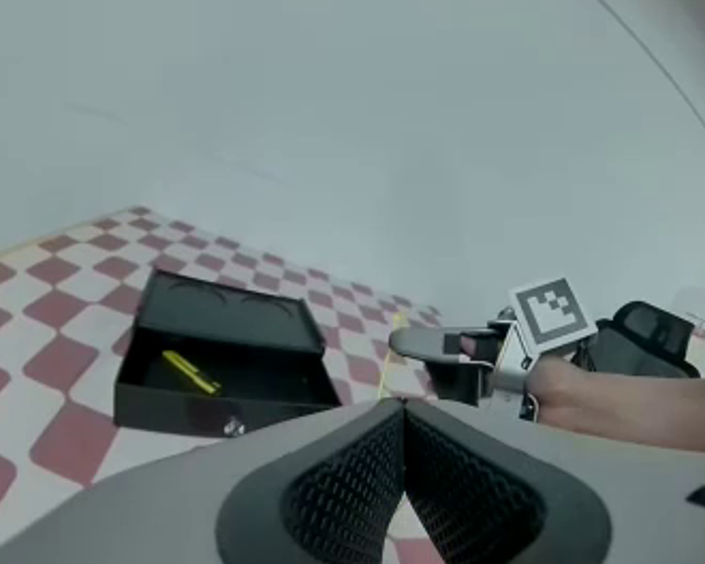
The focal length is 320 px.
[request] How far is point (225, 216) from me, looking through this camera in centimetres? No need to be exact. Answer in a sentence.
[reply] The picture puts point (225, 216) at a depth of 91 centimetres.
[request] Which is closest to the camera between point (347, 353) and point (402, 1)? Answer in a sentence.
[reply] Of point (402, 1) and point (347, 353), the one nearer the lens is point (347, 353).
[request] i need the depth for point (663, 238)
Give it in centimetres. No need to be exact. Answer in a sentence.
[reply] As far as I can tell, point (663, 238) is 117 centimetres from the camera.
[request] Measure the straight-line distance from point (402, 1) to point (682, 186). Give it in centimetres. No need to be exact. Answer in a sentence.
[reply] distance from point (402, 1) to point (682, 186) is roughly 162 centimetres
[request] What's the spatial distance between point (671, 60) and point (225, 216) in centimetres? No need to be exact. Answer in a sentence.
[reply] From point (671, 60) to point (225, 216) it is 202 centimetres.
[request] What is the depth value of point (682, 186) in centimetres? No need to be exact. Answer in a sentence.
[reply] Point (682, 186) lies at roughly 108 centimetres from the camera.
